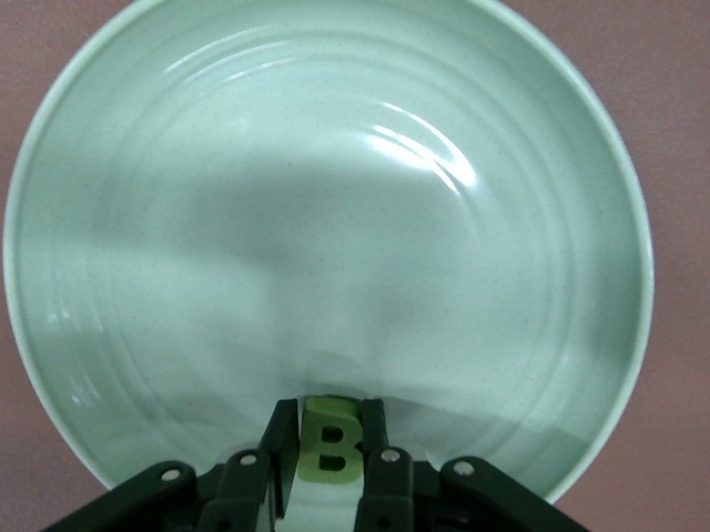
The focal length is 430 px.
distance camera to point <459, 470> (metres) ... 0.107
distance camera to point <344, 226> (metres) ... 0.146
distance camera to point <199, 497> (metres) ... 0.108
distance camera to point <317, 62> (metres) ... 0.134
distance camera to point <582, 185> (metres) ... 0.126
